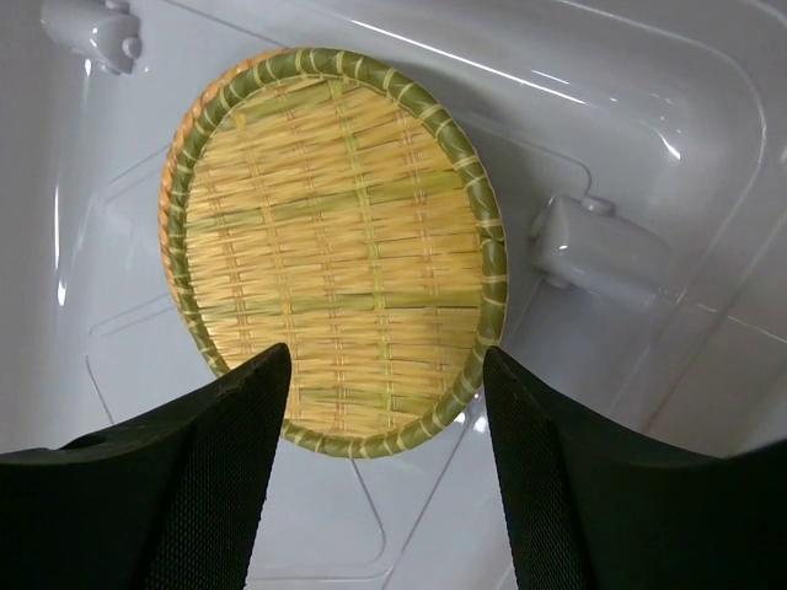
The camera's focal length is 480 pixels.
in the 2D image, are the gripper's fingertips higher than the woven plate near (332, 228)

no

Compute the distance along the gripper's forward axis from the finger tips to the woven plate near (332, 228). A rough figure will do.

74 mm

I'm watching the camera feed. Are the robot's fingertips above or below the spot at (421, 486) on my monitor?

above

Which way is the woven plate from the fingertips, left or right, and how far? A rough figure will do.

left 26 mm

